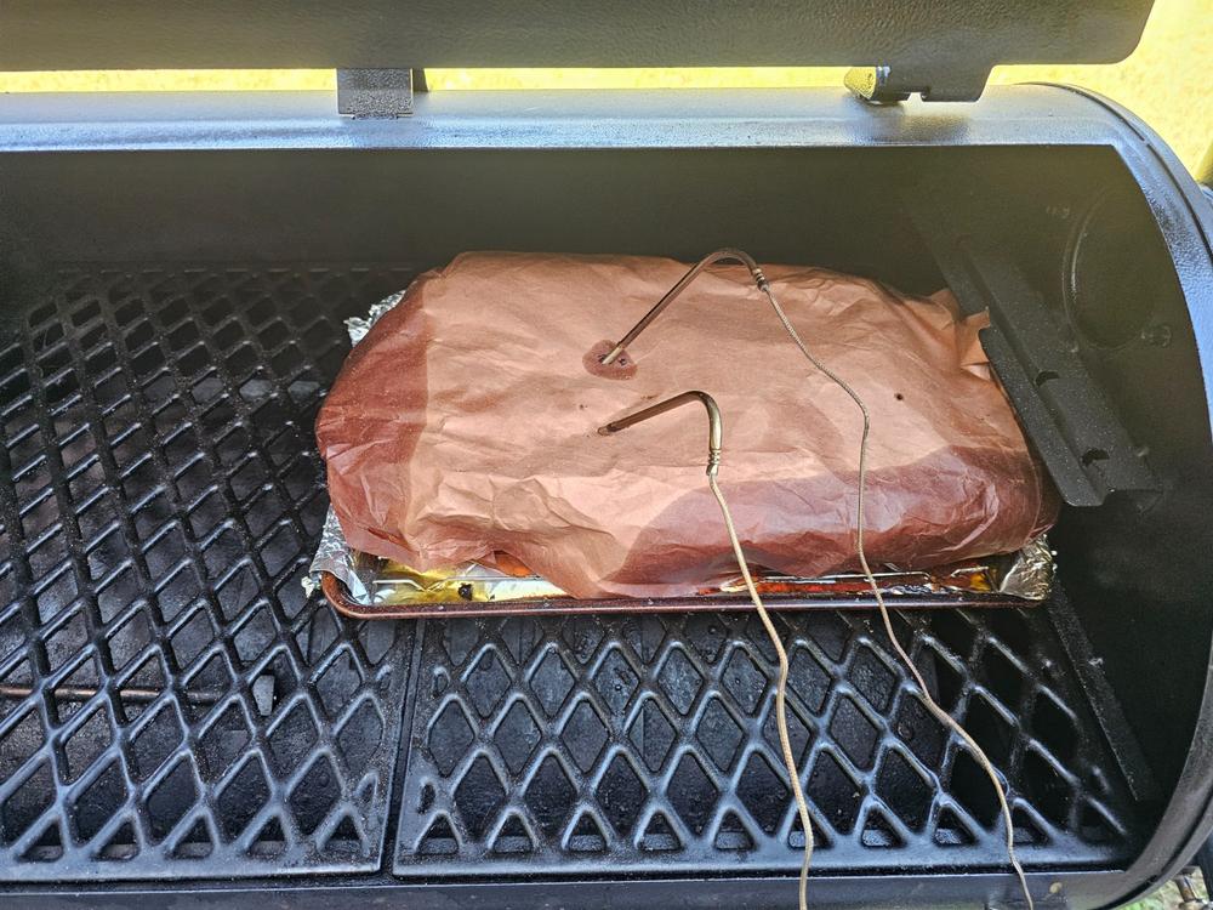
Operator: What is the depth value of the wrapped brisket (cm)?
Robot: It's roughly 57.6 centimeters from the lens.
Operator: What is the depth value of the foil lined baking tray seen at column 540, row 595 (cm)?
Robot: It's roughly 61.4 centimeters from the lens.
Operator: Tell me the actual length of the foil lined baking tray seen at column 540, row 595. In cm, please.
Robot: My estimate is 44.2 centimeters.
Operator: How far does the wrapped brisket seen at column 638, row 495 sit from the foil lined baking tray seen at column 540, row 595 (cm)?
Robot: About 9.2 centimeters, straight-line.
